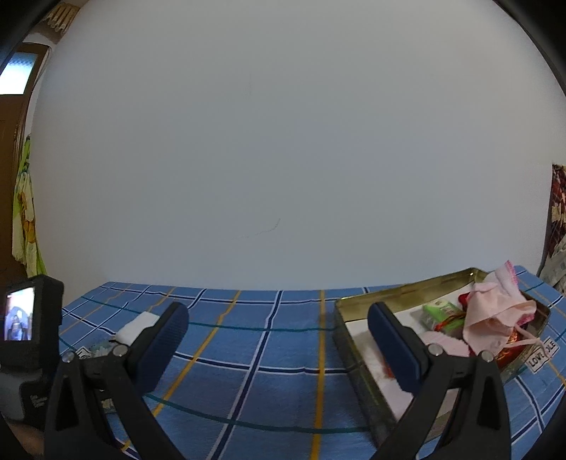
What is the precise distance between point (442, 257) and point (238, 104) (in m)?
0.457

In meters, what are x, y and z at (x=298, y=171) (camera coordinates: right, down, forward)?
(0.036, -0.112, 0.332)

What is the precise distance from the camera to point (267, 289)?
0.395m

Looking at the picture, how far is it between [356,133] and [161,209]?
39.1 centimetres

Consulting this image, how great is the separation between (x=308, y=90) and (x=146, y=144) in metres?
0.339

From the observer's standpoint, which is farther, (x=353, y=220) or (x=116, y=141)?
(x=116, y=141)

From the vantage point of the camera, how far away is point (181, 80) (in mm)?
316

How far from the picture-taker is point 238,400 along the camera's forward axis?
0.163m

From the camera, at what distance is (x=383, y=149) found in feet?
0.967

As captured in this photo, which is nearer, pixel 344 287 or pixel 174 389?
pixel 174 389

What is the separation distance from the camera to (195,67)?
0.303 meters

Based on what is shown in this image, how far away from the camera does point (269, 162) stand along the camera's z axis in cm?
33.7

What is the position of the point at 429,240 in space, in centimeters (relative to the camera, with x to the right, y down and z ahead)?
(27.0, -0.2, 31.5)

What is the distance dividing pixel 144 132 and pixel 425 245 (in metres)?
0.601

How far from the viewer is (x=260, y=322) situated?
29.6cm

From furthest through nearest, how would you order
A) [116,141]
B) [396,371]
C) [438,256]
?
[116,141], [438,256], [396,371]

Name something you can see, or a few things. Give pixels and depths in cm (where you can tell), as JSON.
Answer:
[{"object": "green packet", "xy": [442, 313], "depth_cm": 19.4}, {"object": "sponge", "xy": [136, 326], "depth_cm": 22.4}, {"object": "pink cloth", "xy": [495, 318]}, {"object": "tin", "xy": [357, 340]}]

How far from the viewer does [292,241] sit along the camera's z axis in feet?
1.195
